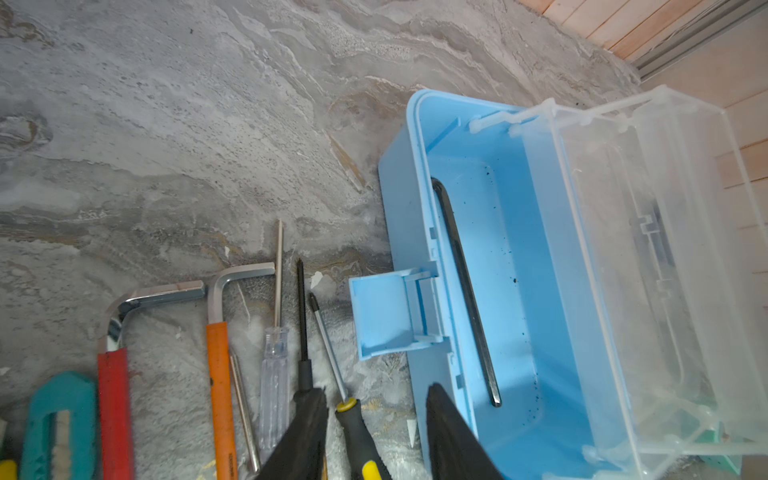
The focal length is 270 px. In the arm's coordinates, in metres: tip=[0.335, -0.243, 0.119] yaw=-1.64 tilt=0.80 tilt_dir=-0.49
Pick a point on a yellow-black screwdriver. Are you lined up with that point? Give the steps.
Yellow-black screwdriver: at (355, 428)
Where the gripper would land if lowered vertically: (313, 362)
Offset right in the picture ≈ 0.028 m
Offset up in the picture ≈ -0.038 m
Picture right, in the arm's axes = (cos(yaw), sin(yaw)) = (cos(-1.64), sin(-1.64)) = (-0.069, -0.998)
Picture up, in the arm's axes = (-sin(yaw), cos(yaw)) = (0.998, -0.069)
Move = offset right × picture right + offset up × picture up = 0.028 × (-0.069, -0.998) + (-0.038) × (0.998, -0.069) = (-0.040, -0.025) m
New position = tip + move = (0.335, -0.243) + (-0.040, -0.025) = (0.295, -0.268) m
Length of the move = √((-0.040)² + (-0.025)²) = 0.047 m
Lined up (within 0.02 m)? 0.047 ≥ 0.02, so no
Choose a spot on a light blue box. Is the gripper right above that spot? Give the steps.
Light blue box: at (401, 216)
Where the gripper would land if lowered vertically: (313, 362)
Offset right in the picture ≈ 0.053 m
Offset up in the picture ≈ 0.097 m
Picture right, in the arm's axes = (cos(yaw), sin(yaw)) = (cos(-1.64), sin(-1.64)) = (-0.069, -0.998)
Picture up, in the arm's axes = (-sin(yaw), cos(yaw)) = (0.998, -0.069)
Move = offset right × picture right + offset up × picture up = 0.053 × (-0.069, -0.998) + 0.097 × (0.998, -0.069) = (0.093, -0.060) m
New position = tip + move = (0.335, -0.243) + (0.093, -0.060) = (0.428, -0.303) m
Length of the move = √(0.093² + (-0.060)²) = 0.111 m
Lined up (within 0.02 m)? 0.111 ≥ 0.02, so no
